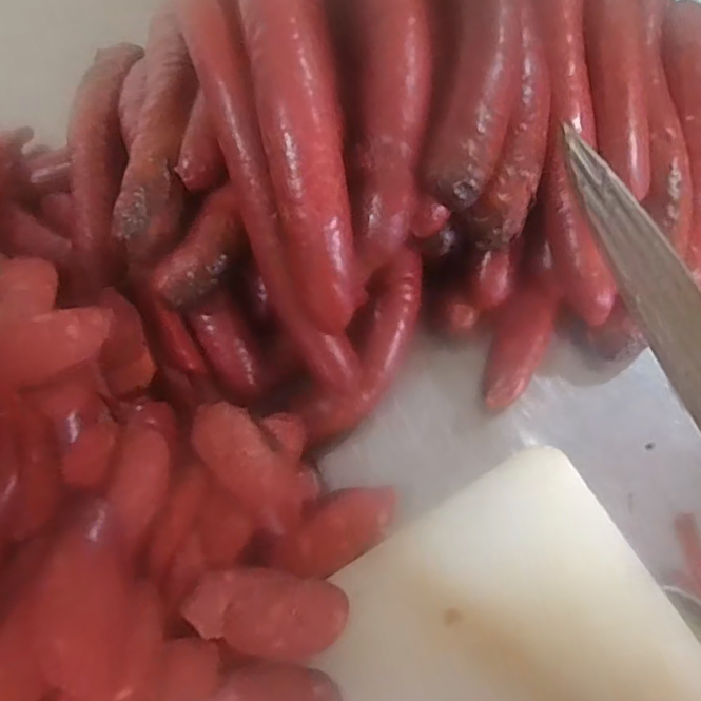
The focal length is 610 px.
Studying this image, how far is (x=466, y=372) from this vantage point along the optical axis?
1.432 ft

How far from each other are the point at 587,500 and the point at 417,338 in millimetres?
155

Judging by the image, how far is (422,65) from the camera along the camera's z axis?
1.048 ft

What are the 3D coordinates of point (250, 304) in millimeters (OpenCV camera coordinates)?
(-64, -31, 392)

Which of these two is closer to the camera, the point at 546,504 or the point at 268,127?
the point at 268,127

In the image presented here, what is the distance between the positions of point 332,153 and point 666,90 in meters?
0.272

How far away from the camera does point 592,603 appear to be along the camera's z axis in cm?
37.0

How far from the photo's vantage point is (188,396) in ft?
1.273

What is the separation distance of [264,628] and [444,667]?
0.344 feet

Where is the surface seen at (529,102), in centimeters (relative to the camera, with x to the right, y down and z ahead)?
(10.6, -14.6, 34.4)

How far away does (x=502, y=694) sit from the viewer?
1.175 feet

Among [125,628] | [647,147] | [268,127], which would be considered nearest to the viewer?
[268,127]

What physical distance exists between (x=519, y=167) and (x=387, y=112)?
0.086 meters

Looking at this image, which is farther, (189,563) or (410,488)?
(410,488)

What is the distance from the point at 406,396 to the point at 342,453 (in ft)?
0.196

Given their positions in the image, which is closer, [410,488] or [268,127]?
[268,127]

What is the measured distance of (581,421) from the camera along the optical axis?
419mm

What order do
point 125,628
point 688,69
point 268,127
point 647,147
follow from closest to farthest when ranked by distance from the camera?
point 268,127, point 125,628, point 647,147, point 688,69

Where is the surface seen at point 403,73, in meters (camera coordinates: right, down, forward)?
(0.028, -0.148, 0.312)

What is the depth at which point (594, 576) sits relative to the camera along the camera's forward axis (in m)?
0.374

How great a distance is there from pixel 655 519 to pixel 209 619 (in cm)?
28.2

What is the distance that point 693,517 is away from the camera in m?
0.397

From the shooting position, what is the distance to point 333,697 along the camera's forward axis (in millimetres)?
358
